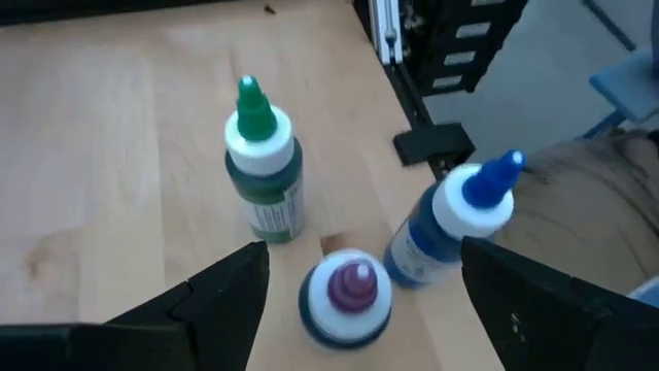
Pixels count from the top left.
what depth is the surface at (322, 25) at
No need to be exact.
0.30 m
Camera distance of the surface at (399, 113)? No need to be exact.
0.26 m
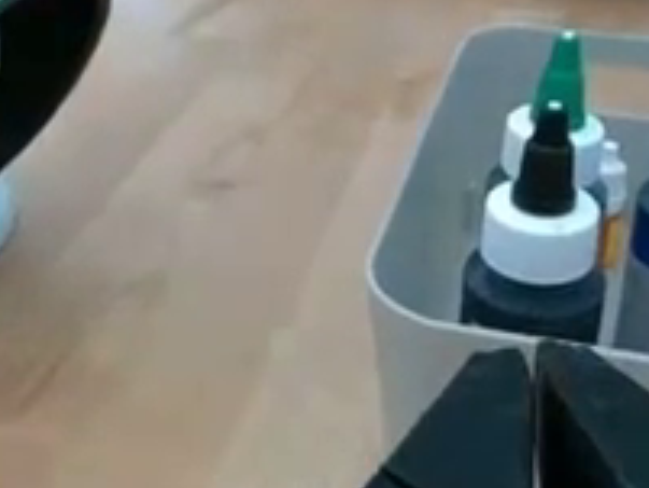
what depth is the surface at (259, 247) at
No need to be exact.
0.42 m
Camera distance of the surface at (301, 195)? No need to be exact.
0.45 m
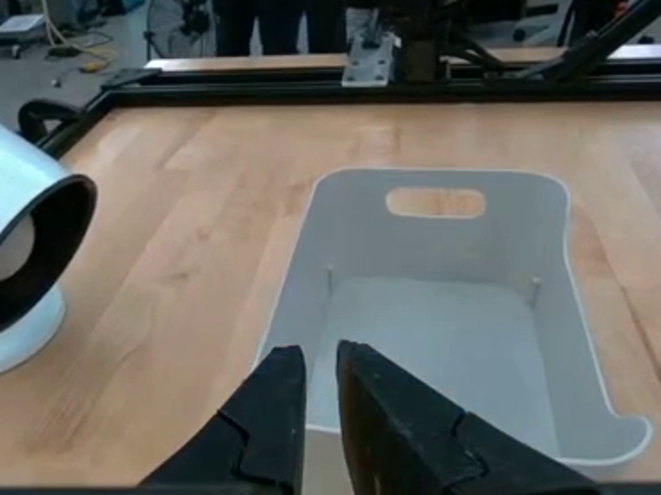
what depth is the surface at (66, 289) at
No need to be exact.
0.40 m
Camera distance of the surface at (560, 193)? No need to be exact.
0.33 m
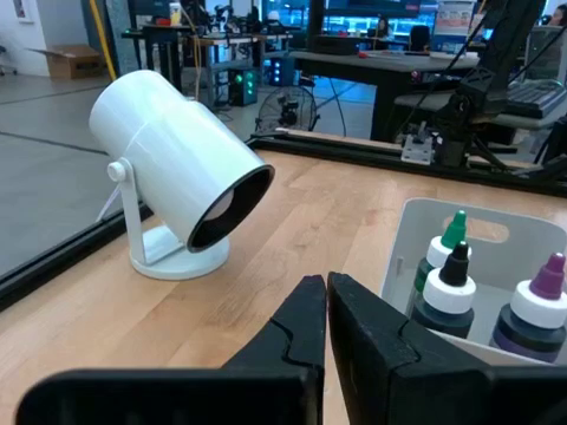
what depth is the surface at (223, 175) at
No need to be exact.
0.32 m
Camera distance of the surface at (235, 19)? No need to be exact.
4.07 m
